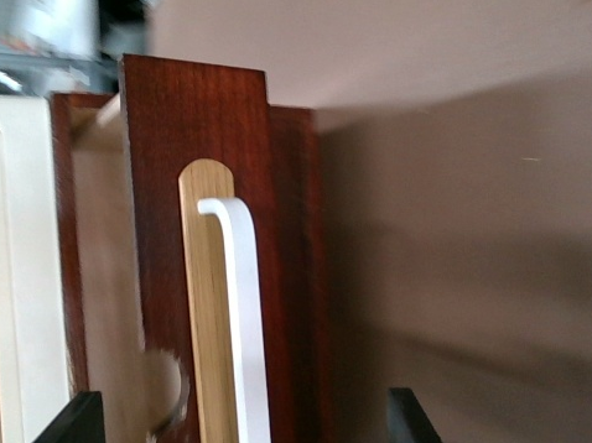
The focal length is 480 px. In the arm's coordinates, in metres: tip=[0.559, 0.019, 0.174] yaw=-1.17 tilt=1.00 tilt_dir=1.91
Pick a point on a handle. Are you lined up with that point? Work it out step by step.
Handle: at (243, 349)
Where the gripper would land if lowered straight down: (525, 292)
Error right in the image: about -0.046 m
Error up in the image: about -0.013 m
Image right, in the arm's axes = (cos(yaw), sin(yaw)) = (cos(-1.17), sin(-1.17)) = (0.390, -0.921)
Image up, in the arm's axes = (-sin(yaw), cos(yaw)) = (0.921, 0.390)
Move = error right * image right + error up * image up = -0.046 * (0.390, -0.921) + (-0.013) * (0.921, 0.390) = (-0.030, 0.037) m
New position = tip + move = (0.559, 0.019) + (-0.030, 0.037) = (0.529, 0.056) m
Distance to move = sqrt((-0.030)^2 + 0.037^2) = 0.048 m
Lined up (within 0.02 m)? 0.048 >= 0.02, so no
